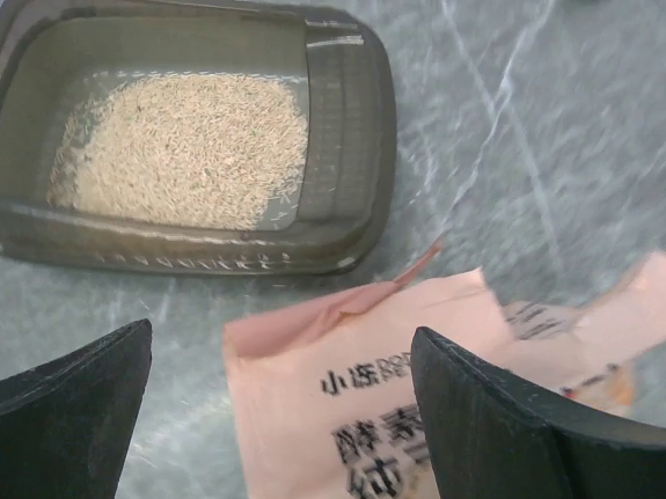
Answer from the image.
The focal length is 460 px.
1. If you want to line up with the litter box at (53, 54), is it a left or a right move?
The litter box at (53, 54)? left.
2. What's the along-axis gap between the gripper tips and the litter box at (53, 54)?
37.0 cm more.
